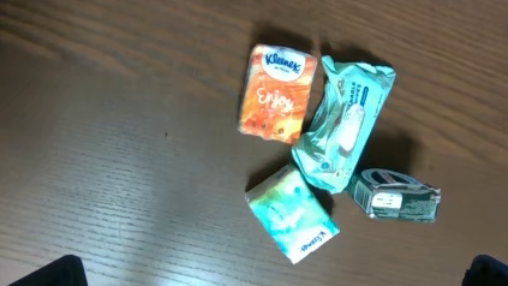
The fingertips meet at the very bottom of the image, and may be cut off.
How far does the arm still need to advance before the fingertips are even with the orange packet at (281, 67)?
About 236mm.
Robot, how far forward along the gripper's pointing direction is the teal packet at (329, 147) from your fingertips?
About 223mm.
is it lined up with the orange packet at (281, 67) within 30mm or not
Yes.
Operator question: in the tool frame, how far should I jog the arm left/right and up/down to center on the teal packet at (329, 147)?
Right 49mm, down 77mm.
